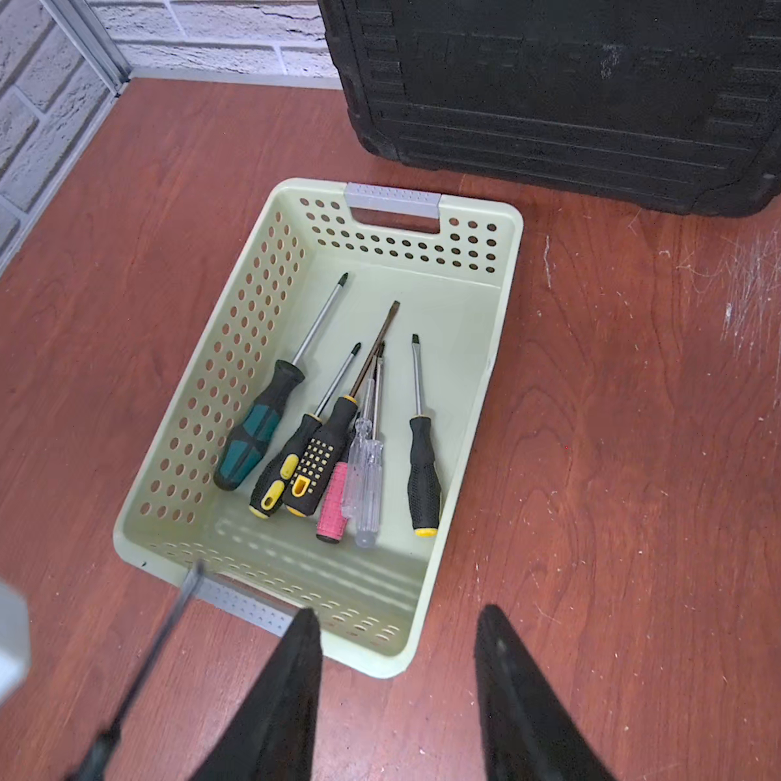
my fingertips and the screwdriver at 255,429: how far apart? -> 0.287 m.
